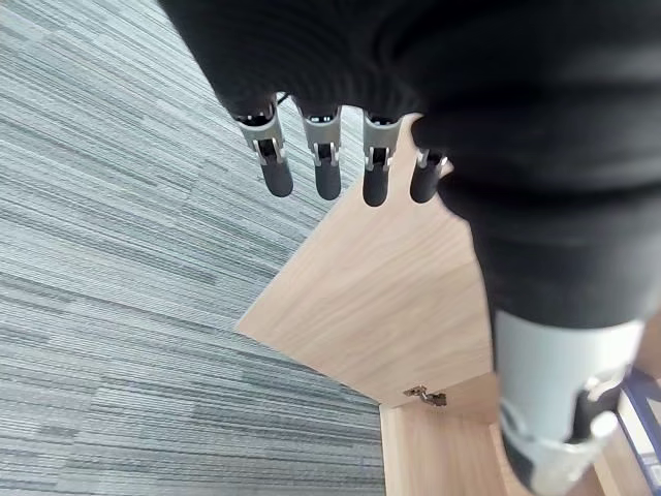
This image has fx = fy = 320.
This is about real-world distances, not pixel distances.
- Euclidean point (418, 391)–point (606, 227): 62.7 cm
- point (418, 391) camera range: 61.6 cm
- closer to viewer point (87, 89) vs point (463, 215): point (463, 215)
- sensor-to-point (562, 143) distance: 4.7 cm
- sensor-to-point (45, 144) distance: 58.4 cm
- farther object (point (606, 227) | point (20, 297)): point (20, 297)
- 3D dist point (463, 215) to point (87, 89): 92.2 cm
